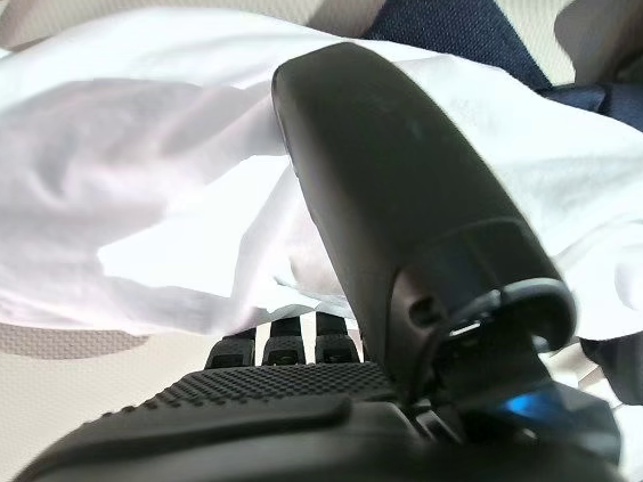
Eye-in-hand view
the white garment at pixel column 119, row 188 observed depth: 125 mm
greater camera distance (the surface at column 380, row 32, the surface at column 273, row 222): The surface at column 380, row 32
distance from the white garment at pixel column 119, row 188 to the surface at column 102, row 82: 43 mm
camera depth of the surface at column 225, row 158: 125 mm
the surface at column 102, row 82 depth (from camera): 130 mm
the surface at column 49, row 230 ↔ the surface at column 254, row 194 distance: 79 mm
